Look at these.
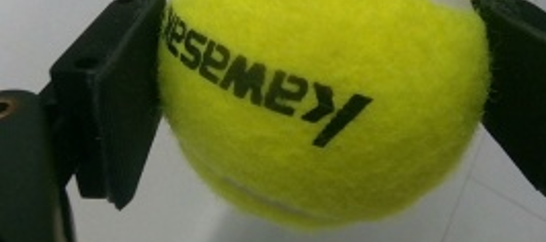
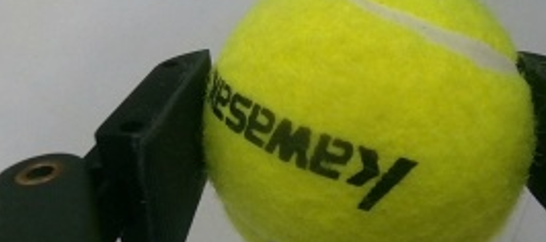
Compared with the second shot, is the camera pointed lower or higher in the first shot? lower
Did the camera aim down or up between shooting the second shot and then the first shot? down
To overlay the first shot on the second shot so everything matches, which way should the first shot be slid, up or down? down
